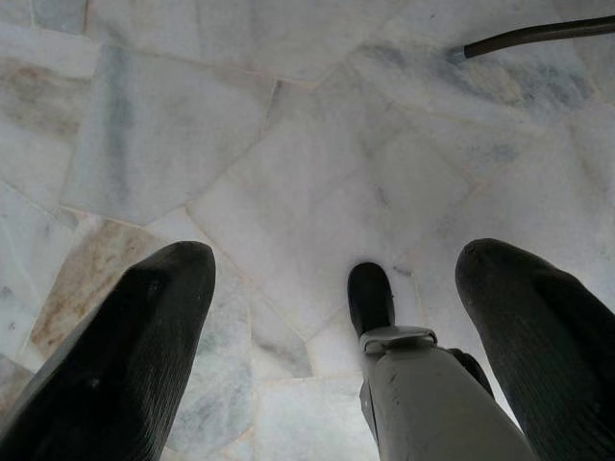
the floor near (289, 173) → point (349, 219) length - 5.2 inches
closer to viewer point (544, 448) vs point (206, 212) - Point (544, 448)
